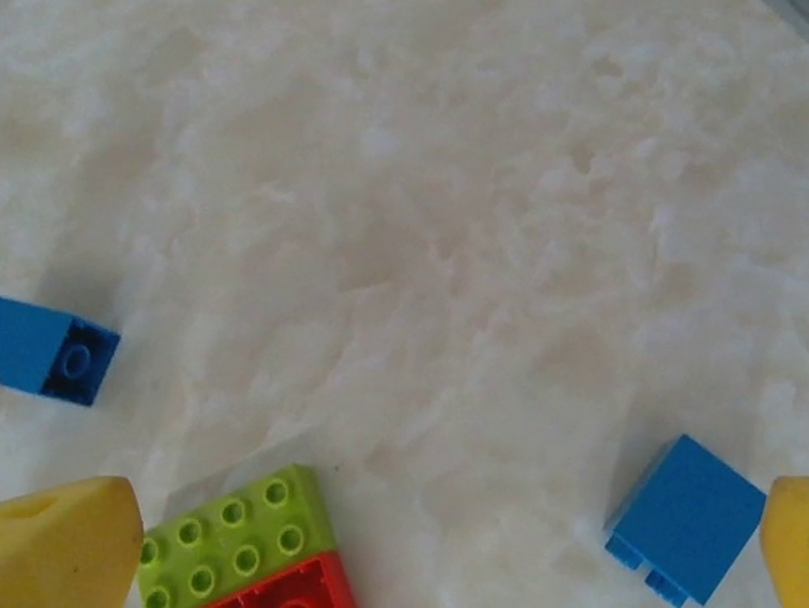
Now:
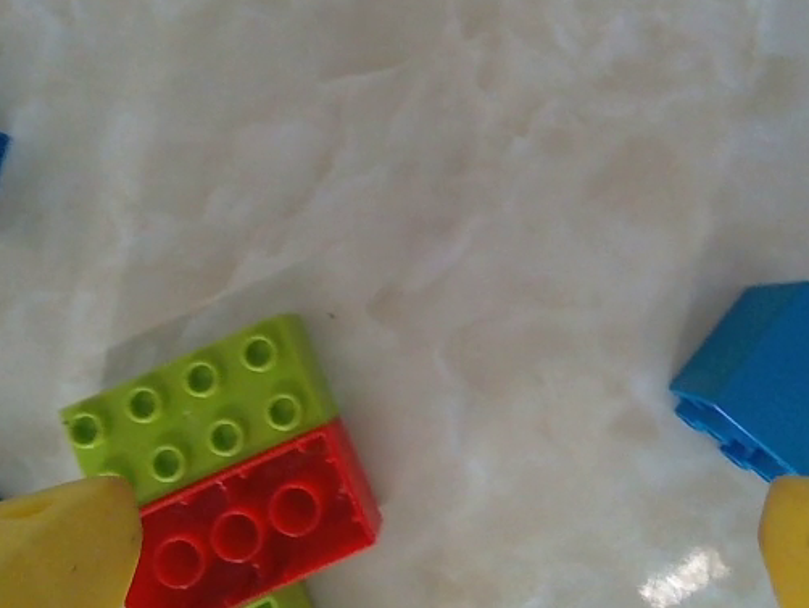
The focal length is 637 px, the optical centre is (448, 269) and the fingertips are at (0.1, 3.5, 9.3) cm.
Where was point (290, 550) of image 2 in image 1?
out of view
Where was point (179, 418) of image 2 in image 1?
[214, 544]
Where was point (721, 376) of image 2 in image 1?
[625, 513]
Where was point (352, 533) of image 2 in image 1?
out of view
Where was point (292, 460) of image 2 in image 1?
[295, 580]
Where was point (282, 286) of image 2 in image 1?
[301, 445]
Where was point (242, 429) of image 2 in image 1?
[259, 554]
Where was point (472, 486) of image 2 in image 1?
out of view
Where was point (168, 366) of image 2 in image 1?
[211, 504]
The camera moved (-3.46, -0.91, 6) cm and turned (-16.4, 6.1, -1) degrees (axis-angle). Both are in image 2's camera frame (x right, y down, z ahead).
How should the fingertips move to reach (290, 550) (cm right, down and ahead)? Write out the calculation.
In image 1: out of view, so can't triangulate
Depth by eye ≈ 16.0 cm
Right of the camera = (x − centre x) × depth ÷ focal length = (290 − 448) × 16.0 ÷ 637 = -4.0 cm
Down from the camera = (y − centre y) × depth ÷ focal length = (550 − 269) × 16.0 ÷ 637 = 7.1 cm
Offset = (right, down, depth) − fingertips = (-4.0, 7.1, 16.0) − (0.1, 3.5, 9.3) = (-4.1, 3.6, 6.7) cm
Would closing now pinch that exact spot? no
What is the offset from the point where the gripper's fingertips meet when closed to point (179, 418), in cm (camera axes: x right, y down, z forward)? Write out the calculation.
In image 1: (214, 544)
Lens distortion: small
Without the rotation = (214, 544) rotated by (16.4, -6.1, 1) degrees = (152, 349)
Disparity in y = 349 − 418 = -69 px
Pixels from centre = 349 − 269 = 80 px
Depth = (focal length × move down − pixels from centre × move ahead) ÷ disparity = (637 × (-0.91) − 80 × 6) ÷ (-69) = (-579.67 − 480) ÷ (-69) = -1059.67 ÷ (-69) = 15.4 cm
Right of the camera = (x − centre x) × depth ÷ focal length = (179 − 448) × 15.4 ÷ 637 = -6.5 cm
Down from the camera = (y − centre y) × depth ÷ focal length = (418 − 269) × 15.4 ÷ 637 = 3.6 cm
Offset = (right, down, depth) − fingertips = (-6.5, 3.6, 15.4) − (0.1, 3.5, 9.3) = (-6.6, 0.1, 6.1) cm
Would closing now pinch that exact spot? no
